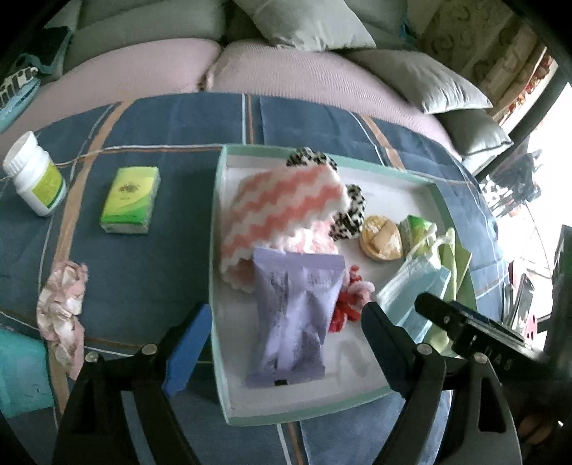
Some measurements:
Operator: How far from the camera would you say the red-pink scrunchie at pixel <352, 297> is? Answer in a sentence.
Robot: The camera sees the red-pink scrunchie at pixel <352, 297> at a depth of 16.5 centimeters.
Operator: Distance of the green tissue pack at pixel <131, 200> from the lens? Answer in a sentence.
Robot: The distance between the lens and the green tissue pack at pixel <131, 200> is 15.4 centimeters.
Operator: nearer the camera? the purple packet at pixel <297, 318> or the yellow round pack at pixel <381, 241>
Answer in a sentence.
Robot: Checking the purple packet at pixel <297, 318> against the yellow round pack at pixel <381, 241>, the one with less depth is the purple packet.
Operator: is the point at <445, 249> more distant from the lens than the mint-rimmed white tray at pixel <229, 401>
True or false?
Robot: True
